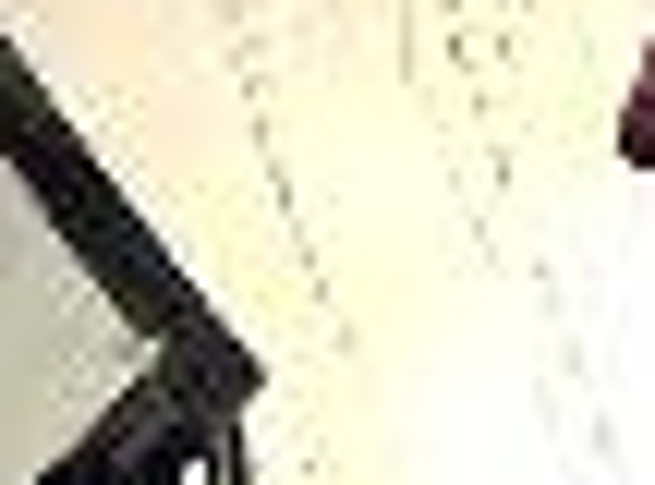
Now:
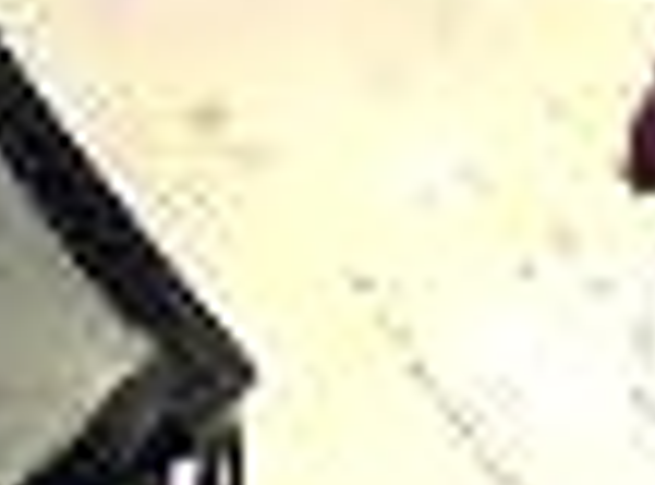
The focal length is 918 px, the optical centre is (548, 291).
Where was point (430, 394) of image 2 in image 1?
[268, 164]
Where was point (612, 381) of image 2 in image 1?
[458, 213]
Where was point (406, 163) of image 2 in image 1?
out of view
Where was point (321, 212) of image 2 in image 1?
out of view
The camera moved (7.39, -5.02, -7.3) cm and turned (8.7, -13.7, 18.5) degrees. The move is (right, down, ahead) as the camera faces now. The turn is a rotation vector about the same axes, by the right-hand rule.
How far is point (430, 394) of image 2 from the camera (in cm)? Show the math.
In image 1: (268, 164)
Lens distortion: too large to triangulate
Depth ≈ 118.1 cm
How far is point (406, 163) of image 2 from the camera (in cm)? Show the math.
In image 1: out of view, so can't triangulate
Depth ≈ 127.1 cm
